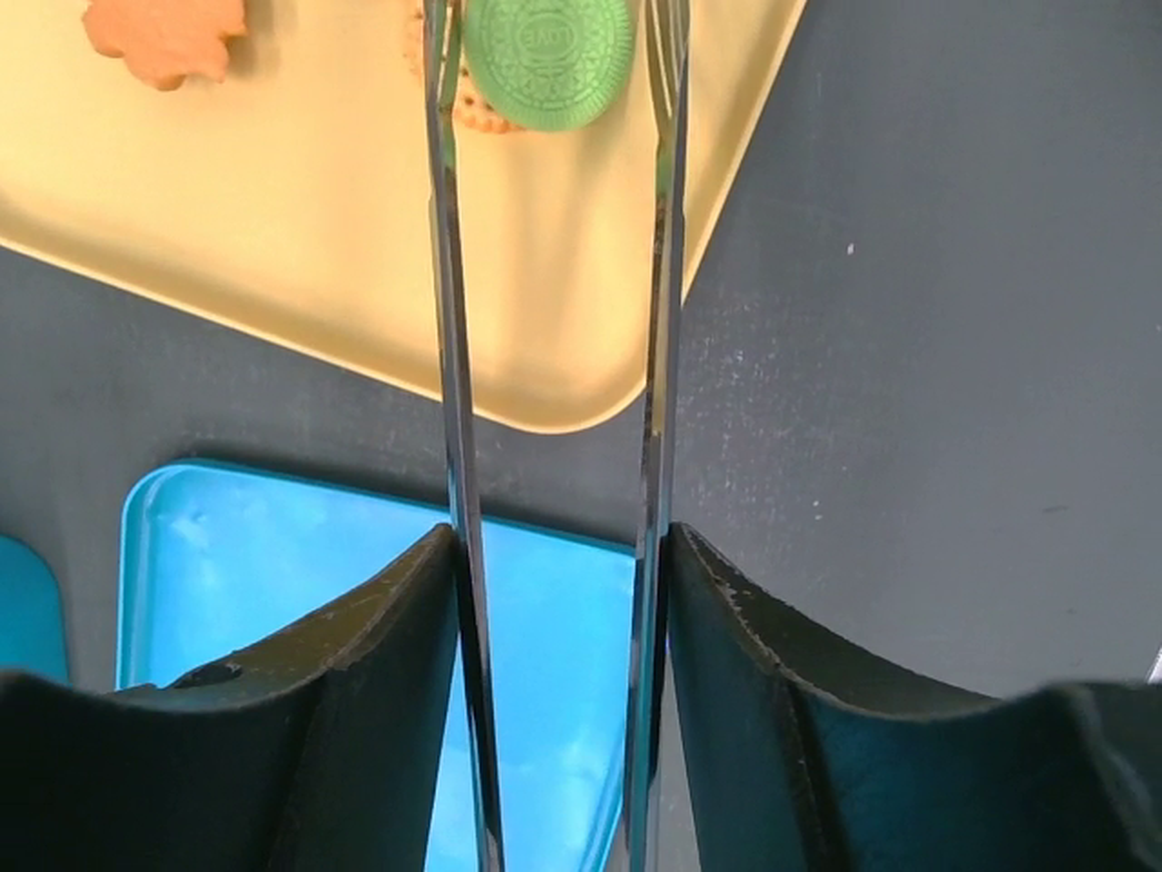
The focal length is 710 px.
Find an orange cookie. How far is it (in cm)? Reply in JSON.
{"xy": [171, 40], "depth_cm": 18.7}
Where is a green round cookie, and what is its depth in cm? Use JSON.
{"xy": [551, 62], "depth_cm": 17.3}
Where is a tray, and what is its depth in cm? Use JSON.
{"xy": [256, 200], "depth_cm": 20.9}
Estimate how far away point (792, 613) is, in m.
0.10
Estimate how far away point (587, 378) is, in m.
0.23
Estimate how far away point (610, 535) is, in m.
0.24
